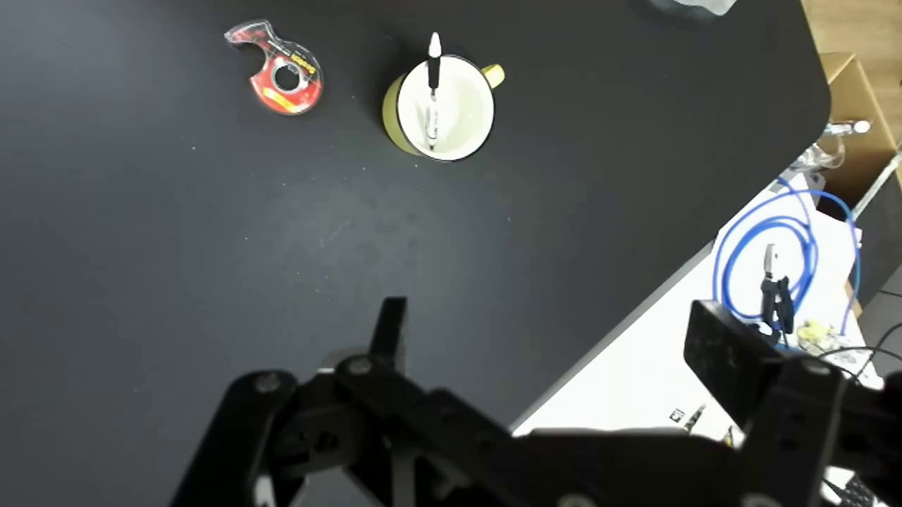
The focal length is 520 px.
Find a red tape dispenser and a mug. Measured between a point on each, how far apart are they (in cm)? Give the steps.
Red tape dispenser: at (289, 57), depth: about 48.0 cm
Mug: at (465, 97), depth: about 47.6 cm
Gap across the image: about 16.7 cm
Depth gap = 48.0 - 47.6 = 0.4 cm
Distance = sqrt(gap across the image^2 + depth gap^2) = sqrt(16.7^2 + 0.4^2) = 16.7 cm
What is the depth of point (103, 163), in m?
0.46
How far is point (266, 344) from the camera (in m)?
0.54
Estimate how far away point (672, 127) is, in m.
0.67
